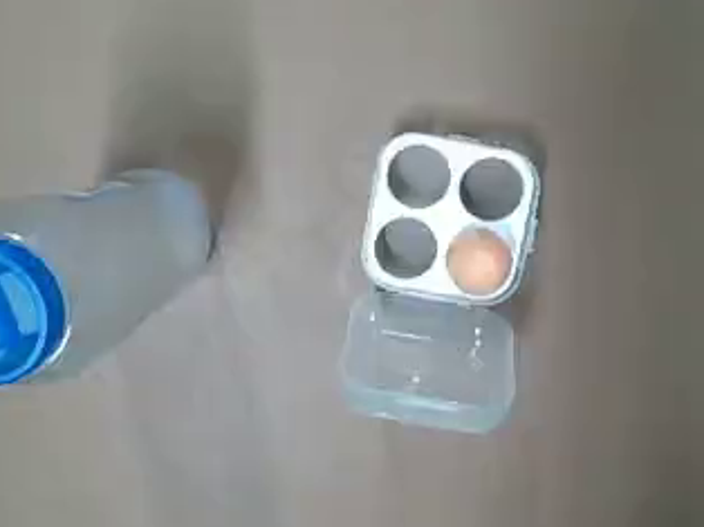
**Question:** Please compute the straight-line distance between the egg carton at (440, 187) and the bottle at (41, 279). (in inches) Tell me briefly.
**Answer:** The egg carton at (440, 187) and the bottle at (41, 279) are 11.0 inches apart.

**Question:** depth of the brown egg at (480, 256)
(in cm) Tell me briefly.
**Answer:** Measured from the camera, the brown egg at (480, 256) is 54.8 centimetres away.

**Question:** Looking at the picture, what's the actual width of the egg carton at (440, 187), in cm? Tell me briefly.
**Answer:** A gripper closing on the egg carton at (440, 187) needs an opening of about 10.7 centimetres.

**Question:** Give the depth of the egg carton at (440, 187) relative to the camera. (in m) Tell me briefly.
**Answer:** Measured from the camera, the egg carton at (440, 187) is 0.567 metres away.

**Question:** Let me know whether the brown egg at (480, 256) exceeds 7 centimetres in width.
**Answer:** No

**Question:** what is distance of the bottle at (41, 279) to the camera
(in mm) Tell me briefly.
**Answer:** The distance between the lens and the bottle at (41, 279) is 369 millimetres.

